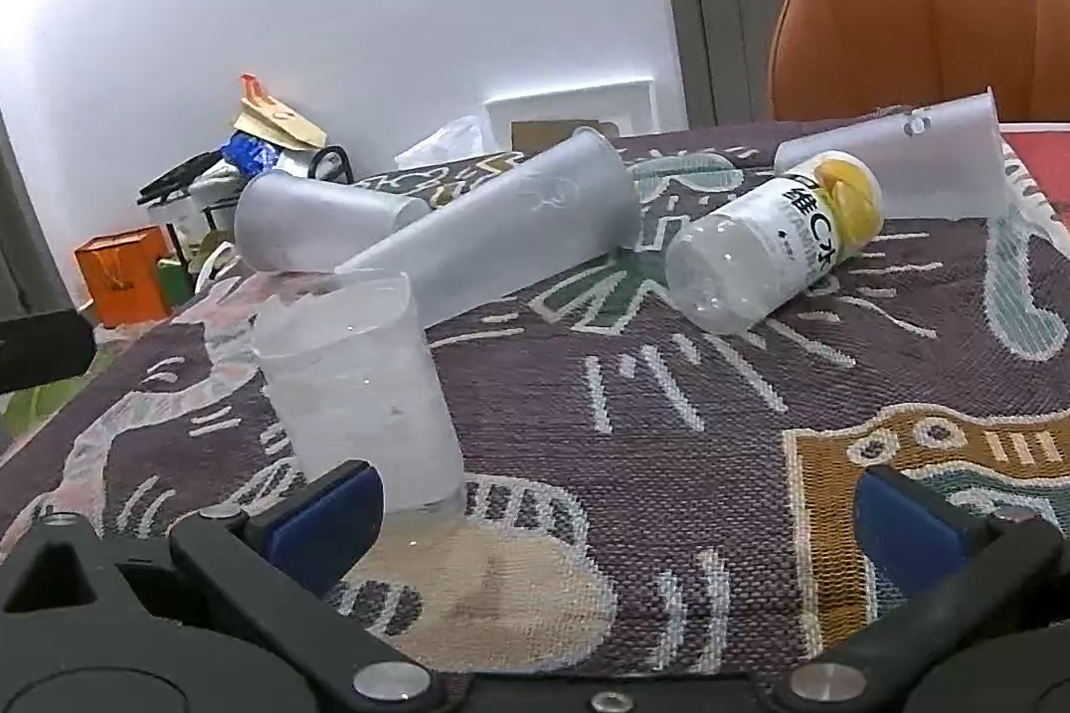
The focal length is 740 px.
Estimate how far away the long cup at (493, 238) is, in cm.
46.2
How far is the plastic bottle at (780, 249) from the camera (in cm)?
38.7
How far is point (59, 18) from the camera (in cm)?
194.1
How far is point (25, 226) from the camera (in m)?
2.15
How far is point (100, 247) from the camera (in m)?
2.24
